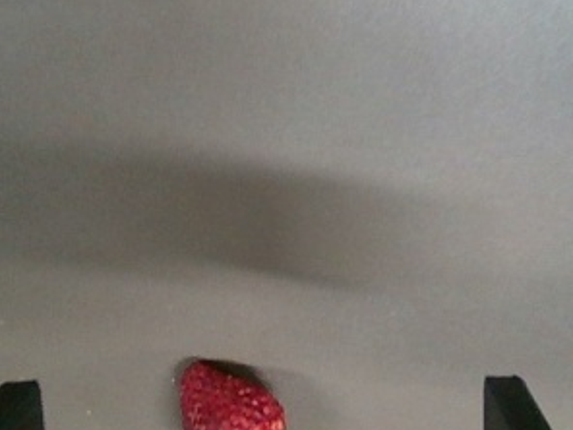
Prompt: Checking: how far is the spot at pixel (200, 214) from my camera right now?
Response: The spot at pixel (200, 214) sits about 218 millimeters away.

Prompt: From where this photo was taken, how far away is the spot at pixel (84, 33)?
Response: About 198 millimeters.

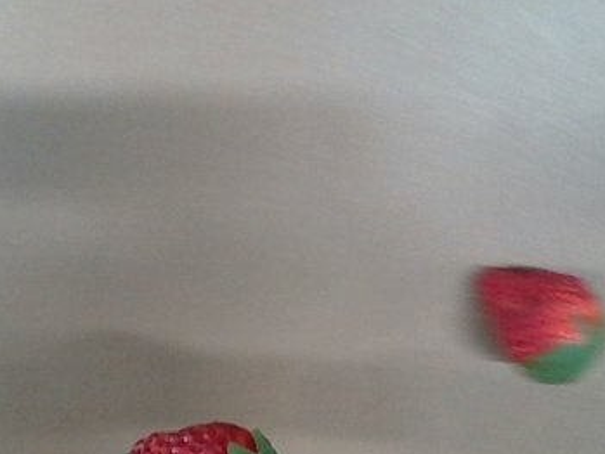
Prompt: Checking: how far is the spot at pixel (221, 250) from my camera right now?
Response: The spot at pixel (221, 250) sits about 214 millimeters away.

Prompt: From where this photo was taken, how far away is the spot at pixel (602, 394)?
Response: About 222 millimeters.

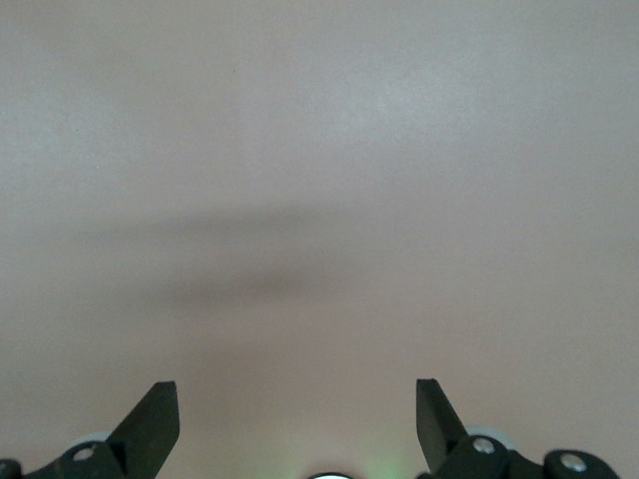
Prompt: Checking: how far is the spot at pixel (15, 422) from my camera right now?
Response: The spot at pixel (15, 422) sits about 703 millimeters away.

Prompt: From where this photo was taken, how far away is the spot at pixel (461, 215)?
Response: About 601 millimeters.

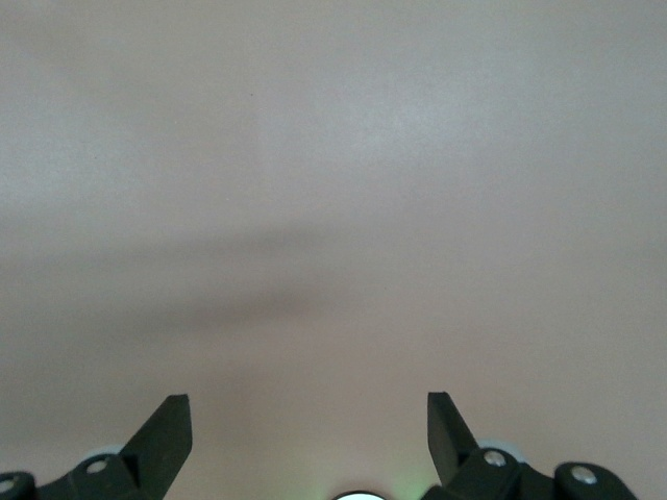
Prompt: Checking: how far is the spot at pixel (231, 185) from my camera right now?
Response: The spot at pixel (231, 185) sits about 595 millimeters away.

Prompt: From where this photo was taken, how far away is the spot at pixel (626, 453)?
Response: About 684 millimeters.

